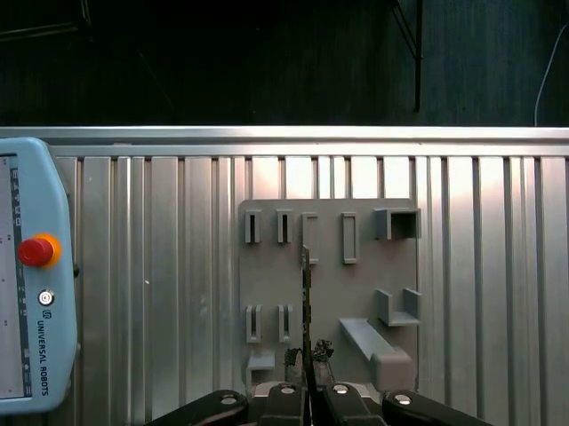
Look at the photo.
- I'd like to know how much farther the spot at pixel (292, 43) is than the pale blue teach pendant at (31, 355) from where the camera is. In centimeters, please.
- 90.7 centimeters
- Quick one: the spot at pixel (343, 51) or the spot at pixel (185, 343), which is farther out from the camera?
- The spot at pixel (343, 51)
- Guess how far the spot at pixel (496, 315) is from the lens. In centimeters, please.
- 42.6 centimeters
